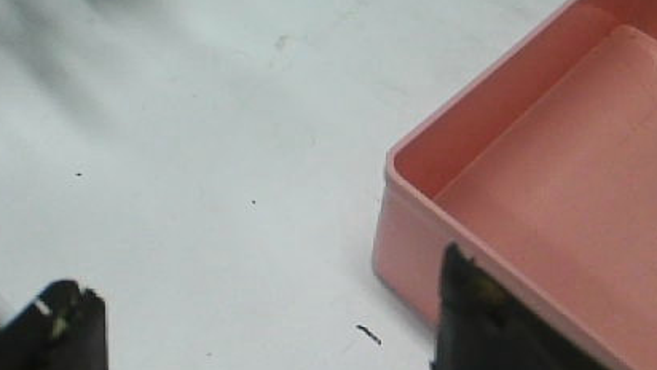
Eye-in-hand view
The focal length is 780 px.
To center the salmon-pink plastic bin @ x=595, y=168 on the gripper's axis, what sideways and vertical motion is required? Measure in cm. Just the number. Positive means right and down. (21.2, 13.5)
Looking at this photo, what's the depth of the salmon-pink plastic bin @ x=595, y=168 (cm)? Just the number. 50.1
